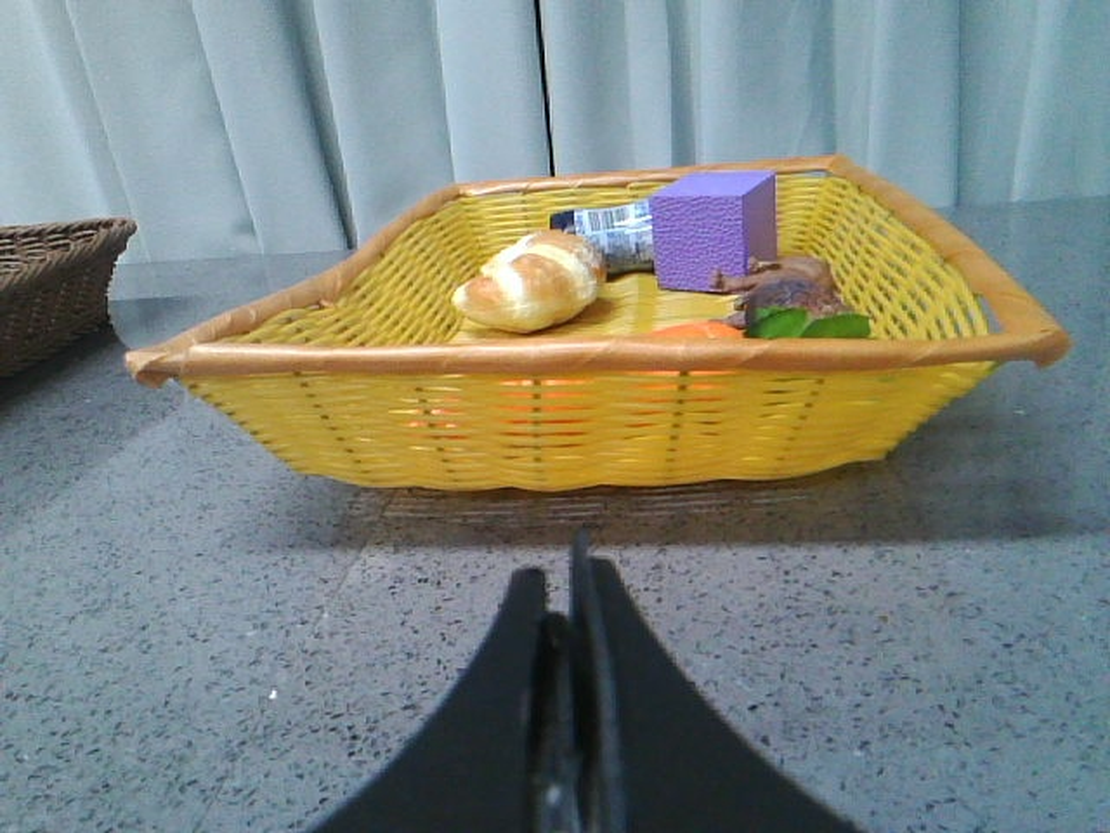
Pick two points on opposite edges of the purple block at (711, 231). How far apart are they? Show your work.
True size ≈ 7.6 cm
Opposite edges: (653, 233), (776, 229)
Apparent size = √((776 − 653)² + (233 − 229)²) = 123 px
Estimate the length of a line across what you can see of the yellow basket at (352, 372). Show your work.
True size ≈ 28.6 cm
Opposite edges: (131, 370), (1030, 298)
Apparent size = √((1030 − 131)² + (370 − 298)²) = 902 px
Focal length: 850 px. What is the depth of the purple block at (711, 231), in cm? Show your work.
Depth = focal length × true size ÷ apparent size = 850 × 7.6 ÷ 123 = 52.5 cm
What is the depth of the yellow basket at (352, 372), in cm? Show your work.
Depth = focal length × true size ÷ apparent size = 850 × 28.6 ÷ 902 = 27.0 cm
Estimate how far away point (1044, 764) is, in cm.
19.9
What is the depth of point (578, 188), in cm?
59.9
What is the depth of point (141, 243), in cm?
81.8
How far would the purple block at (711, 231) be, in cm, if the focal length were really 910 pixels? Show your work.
Depth = focal length × true size ÷ apparent size = 910 × 7.6 ÷ 123 = 56.2 cm
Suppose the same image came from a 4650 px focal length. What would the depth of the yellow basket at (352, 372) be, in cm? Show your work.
Depth = focal length × true size ÷ apparent size = 4650 × 28.6 ÷ 902 = 147.4 cm
